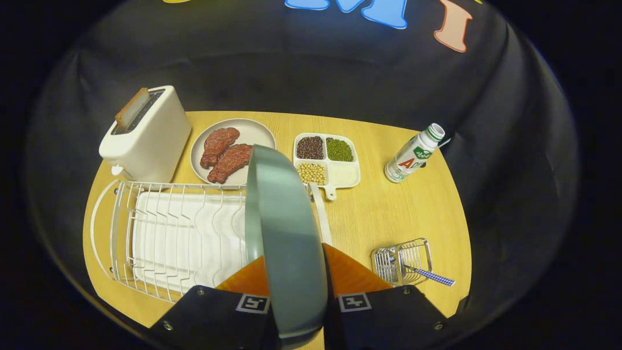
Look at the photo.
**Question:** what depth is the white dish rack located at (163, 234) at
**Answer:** I'd say 26.6 centimeters.

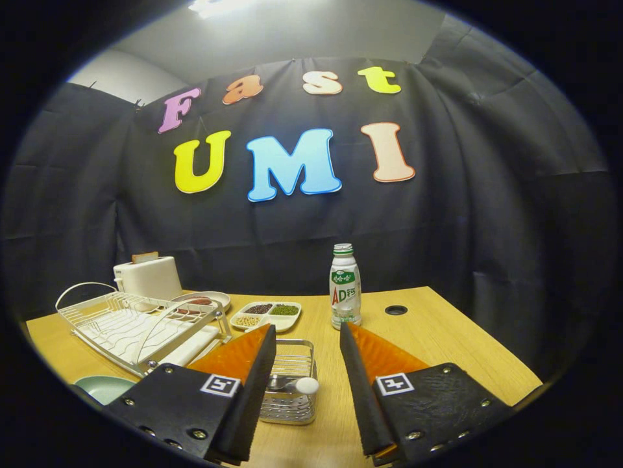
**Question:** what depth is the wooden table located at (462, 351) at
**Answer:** I'd say 22.9 centimeters.

